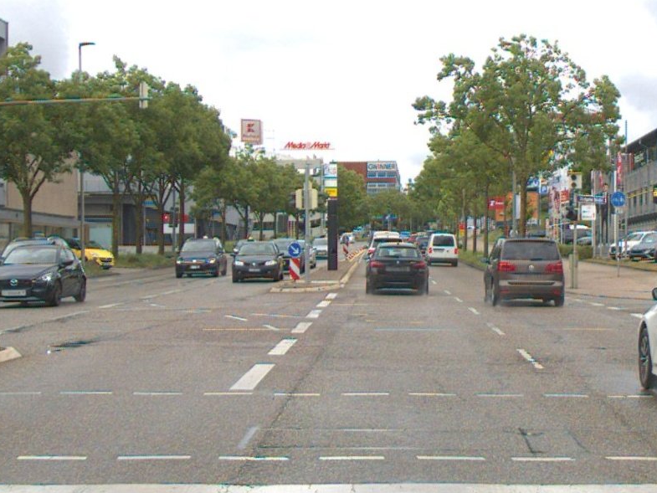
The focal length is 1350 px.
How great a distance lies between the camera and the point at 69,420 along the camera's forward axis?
11.2 meters

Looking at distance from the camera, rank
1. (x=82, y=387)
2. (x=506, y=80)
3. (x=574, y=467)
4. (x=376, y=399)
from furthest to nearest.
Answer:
1. (x=506, y=80)
2. (x=82, y=387)
3. (x=376, y=399)
4. (x=574, y=467)

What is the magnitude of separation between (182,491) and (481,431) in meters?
3.33

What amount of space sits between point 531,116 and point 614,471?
50.5 meters

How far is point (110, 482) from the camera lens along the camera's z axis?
8541 millimetres

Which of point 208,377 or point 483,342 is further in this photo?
point 483,342

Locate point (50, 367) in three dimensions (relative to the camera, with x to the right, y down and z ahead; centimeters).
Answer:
(-322, 134, 1602)

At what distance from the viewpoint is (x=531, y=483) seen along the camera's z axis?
848 centimetres

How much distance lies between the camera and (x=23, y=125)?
5638 cm

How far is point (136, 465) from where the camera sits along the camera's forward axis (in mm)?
8988

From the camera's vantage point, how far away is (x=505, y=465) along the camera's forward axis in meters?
9.08

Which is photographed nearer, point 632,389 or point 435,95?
point 632,389

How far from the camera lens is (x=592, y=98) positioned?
5640 cm

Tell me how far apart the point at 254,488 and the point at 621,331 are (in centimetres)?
1484

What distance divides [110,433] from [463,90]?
4834 cm

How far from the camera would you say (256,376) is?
14.9 meters

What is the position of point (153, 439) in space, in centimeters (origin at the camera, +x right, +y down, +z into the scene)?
(-129, 137, 1019)

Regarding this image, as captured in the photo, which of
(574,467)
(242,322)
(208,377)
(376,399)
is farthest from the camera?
(242,322)

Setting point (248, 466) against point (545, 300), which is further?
point (545, 300)

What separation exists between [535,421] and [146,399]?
380cm

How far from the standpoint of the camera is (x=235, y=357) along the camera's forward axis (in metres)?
17.3

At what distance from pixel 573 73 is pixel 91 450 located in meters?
52.4

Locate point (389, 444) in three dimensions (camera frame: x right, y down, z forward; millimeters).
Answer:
(456, 1401, 10062)
